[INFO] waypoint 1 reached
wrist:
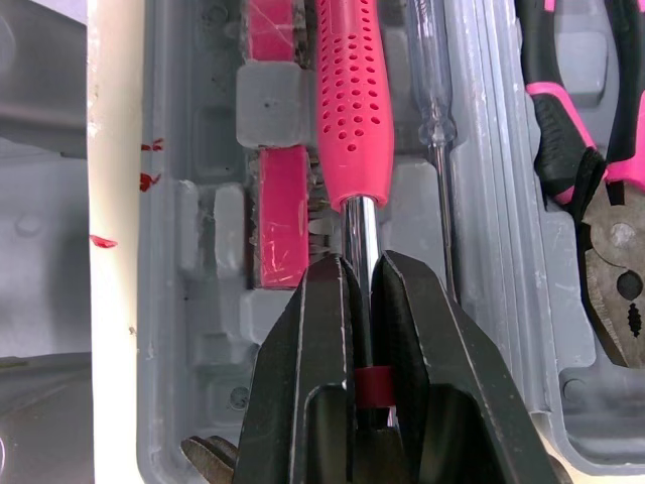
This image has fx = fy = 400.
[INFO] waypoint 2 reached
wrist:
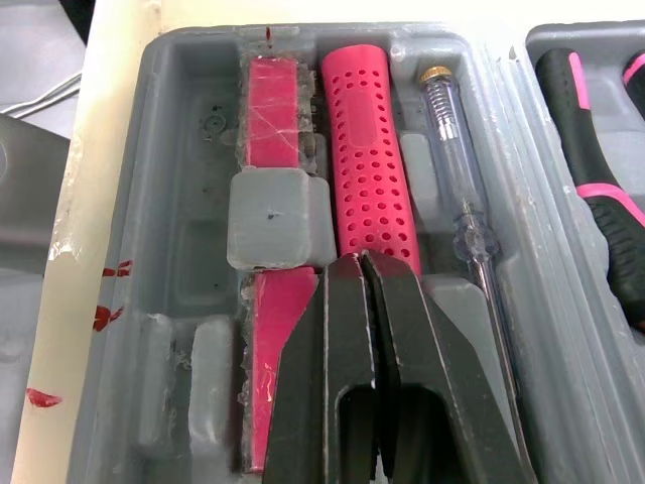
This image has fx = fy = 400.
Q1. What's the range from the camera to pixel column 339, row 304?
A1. About 7.3 centimeters.

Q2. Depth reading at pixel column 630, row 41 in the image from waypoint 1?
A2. About 14.5 centimeters.

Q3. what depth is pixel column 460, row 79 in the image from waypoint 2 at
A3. About 13.3 centimeters.

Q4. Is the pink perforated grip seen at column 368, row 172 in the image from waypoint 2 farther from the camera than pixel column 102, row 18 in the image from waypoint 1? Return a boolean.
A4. False

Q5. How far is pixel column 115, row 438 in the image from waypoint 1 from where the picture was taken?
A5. About 13.7 centimeters.

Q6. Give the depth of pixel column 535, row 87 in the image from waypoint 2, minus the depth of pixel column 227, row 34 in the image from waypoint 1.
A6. -2.2 centimeters.

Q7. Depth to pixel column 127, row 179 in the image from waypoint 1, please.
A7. About 14.9 centimeters.

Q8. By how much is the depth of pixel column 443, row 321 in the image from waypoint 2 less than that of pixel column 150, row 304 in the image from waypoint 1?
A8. 5.5 centimeters.

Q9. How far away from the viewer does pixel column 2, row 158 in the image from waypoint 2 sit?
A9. About 23.7 centimeters.

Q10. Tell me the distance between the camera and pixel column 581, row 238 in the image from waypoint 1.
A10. About 13.4 centimeters.

